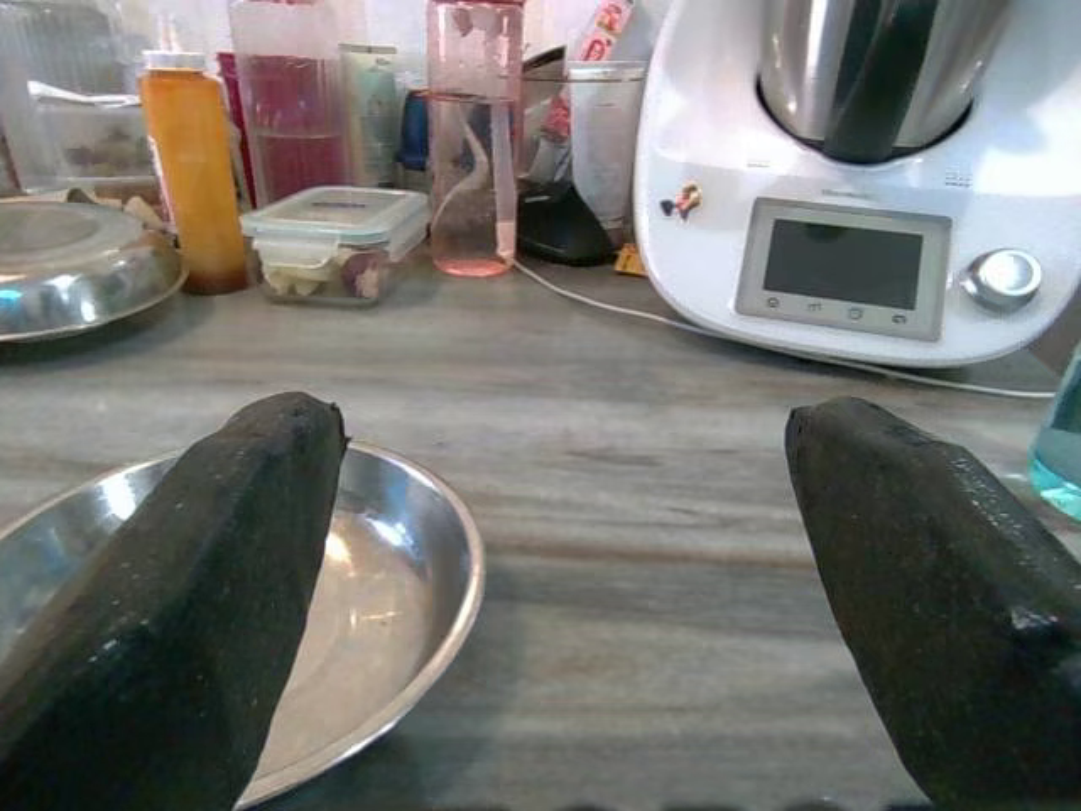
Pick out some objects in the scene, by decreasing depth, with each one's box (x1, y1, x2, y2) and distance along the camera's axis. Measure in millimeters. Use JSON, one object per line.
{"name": "large clear plastic container", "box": [0, 0, 155, 193], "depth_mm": 620}
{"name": "black plastic object", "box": [517, 181, 615, 265], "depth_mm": 593}
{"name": "white tube", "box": [568, 63, 645, 238], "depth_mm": 591}
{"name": "pink transparent bottle", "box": [230, 0, 350, 206], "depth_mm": 552}
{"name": "pink transparent bottle", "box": [427, 0, 524, 277], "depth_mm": 501}
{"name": "clear plastic food container", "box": [242, 186, 429, 306], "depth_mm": 450}
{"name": "white kitchen food processor", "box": [635, 0, 1081, 367], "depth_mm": 436}
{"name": "shiny metal bowl", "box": [0, 201, 186, 341], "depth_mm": 390}
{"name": "teal transparent bottle", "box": [1029, 348, 1081, 520], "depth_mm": 310}
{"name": "shiny metal bowl", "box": [0, 443, 485, 808], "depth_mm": 229}
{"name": "black plastic object", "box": [785, 399, 1081, 811], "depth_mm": 64}
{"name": "black plastic object", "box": [0, 394, 346, 811], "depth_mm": 55}

